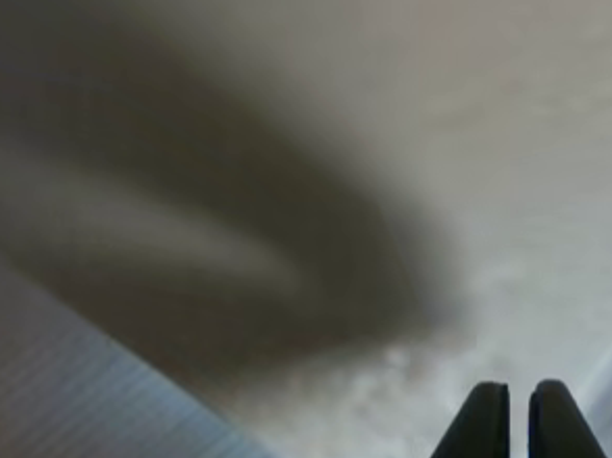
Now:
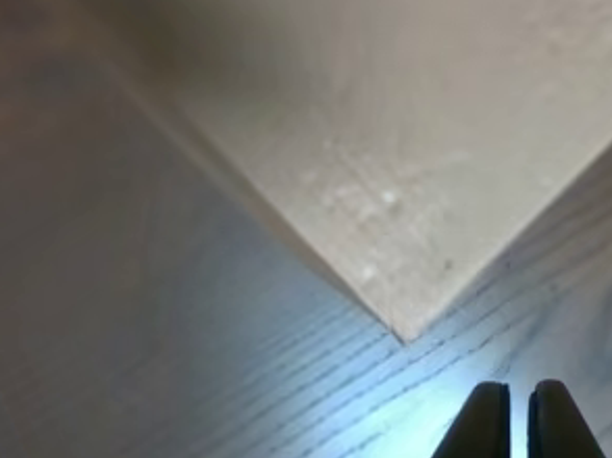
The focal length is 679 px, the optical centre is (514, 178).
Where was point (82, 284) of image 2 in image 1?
out of view
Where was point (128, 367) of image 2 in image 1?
out of view
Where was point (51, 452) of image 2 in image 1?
out of view
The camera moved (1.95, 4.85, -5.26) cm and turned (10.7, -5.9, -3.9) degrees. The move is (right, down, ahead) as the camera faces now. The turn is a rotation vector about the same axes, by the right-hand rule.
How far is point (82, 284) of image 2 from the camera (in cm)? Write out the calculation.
In image 1: out of view, so can't triangulate
Depth by eye: about 24.0 cm
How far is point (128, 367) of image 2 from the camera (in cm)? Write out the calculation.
In image 1: out of view, so can't triangulate
Depth by eye: about 24.8 cm
